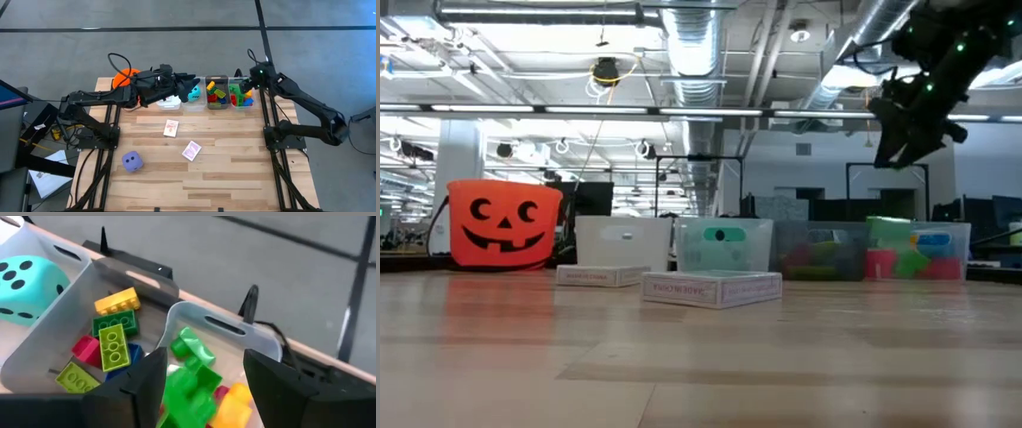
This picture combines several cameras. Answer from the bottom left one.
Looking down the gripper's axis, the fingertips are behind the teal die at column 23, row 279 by 15.8 cm.
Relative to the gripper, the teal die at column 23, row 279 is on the left.
